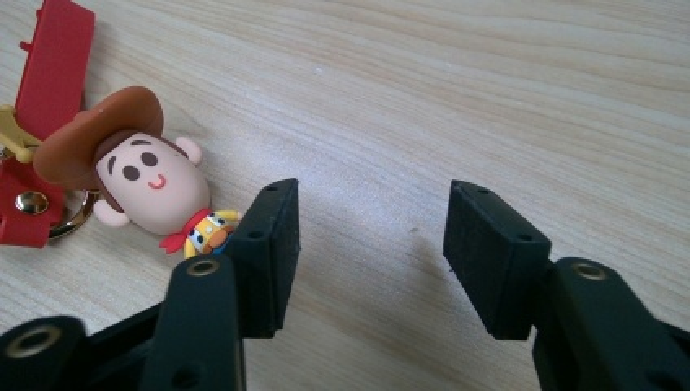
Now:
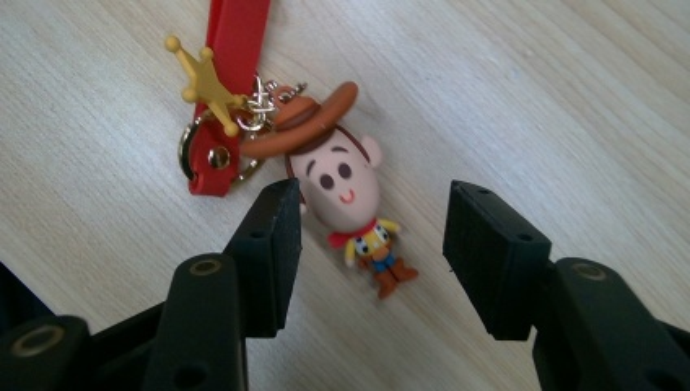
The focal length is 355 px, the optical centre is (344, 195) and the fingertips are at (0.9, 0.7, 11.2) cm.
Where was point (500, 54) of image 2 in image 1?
[302, 61]
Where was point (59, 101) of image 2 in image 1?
out of view
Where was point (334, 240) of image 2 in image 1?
[171, 243]
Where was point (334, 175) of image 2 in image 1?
[137, 165]
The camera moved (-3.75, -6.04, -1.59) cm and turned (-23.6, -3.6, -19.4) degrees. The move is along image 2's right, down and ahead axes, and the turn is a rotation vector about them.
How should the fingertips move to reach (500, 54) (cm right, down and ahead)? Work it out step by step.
Match in image 1: (302, 61)
Lens distortion: small
With the camera's turn undone = (302, 61) rotated by (23.6, 3.6, 19.4) degrees = (406, -153)
Parallax in y = -153 - 54 = -207 px
Pixels from centre = -153 - 195 = -348 px
Depth = (focal length * move down - pixels from centre * move ahead) / parallax = (355 * (-6.04) - (-348) * (-1.59)) / (-207) = (-2144.2 - 553.32) / (-207) = -2697.52 / (-207) = 13.0 cm
Right of the camera = (x - centre x) * depth / focal length = (500 - 344) * 13.0 / 355 = 5.7 cm
Down from the camera = (y - centre y) * depth / focal length = (54 - 195) * 13.0 / 355 = -5.2 cm
From the fingertips = (right, down, depth) - fingertips = (5.7, -5.2, 13.0) - (0.9, 0.7, 11.2) = (4.8, -5.9, 1.8) cm
Between the fingers? no
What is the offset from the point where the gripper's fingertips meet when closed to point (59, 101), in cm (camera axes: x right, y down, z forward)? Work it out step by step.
Match in image 1: out of view, so can't triangulate
Depth: about 12.8 cm
Right of the camera = (x - centre x) * depth / focal length = (59 - 344) * 12.8 / 355 = -10.3 cm
Down from the camera = (y - centre y) * depth / focal length = (101 - 195) * 12.8 / 355 = -3.4 cm
From the fingertips = (right, down, depth) - fingertips = (-10.3, -3.4, 12.8) - (0.9, 0.7, 11.2) = (-11.2, -4.1, 1.6) cm
Between the fingers? no
